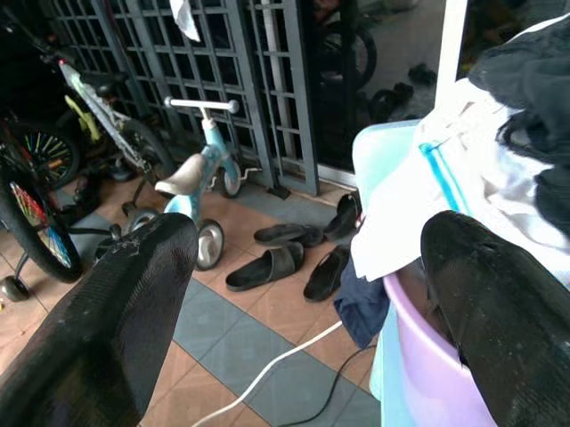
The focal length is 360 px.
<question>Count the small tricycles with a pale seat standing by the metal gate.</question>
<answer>There is one small tricycle.</answer>
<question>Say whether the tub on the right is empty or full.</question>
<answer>Full, piled with cloth</answer>
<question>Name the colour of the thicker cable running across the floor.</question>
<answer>White</answer>
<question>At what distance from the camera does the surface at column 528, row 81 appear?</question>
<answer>Looks like 25.6 cm.</answer>
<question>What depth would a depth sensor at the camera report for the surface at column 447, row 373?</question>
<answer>Roughly 30.2 cm from the viewpoint.</answer>
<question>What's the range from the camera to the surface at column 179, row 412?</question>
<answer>Estimated at 90.1 cm.</answer>
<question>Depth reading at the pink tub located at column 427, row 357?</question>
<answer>31.8 cm from the camera.</answer>
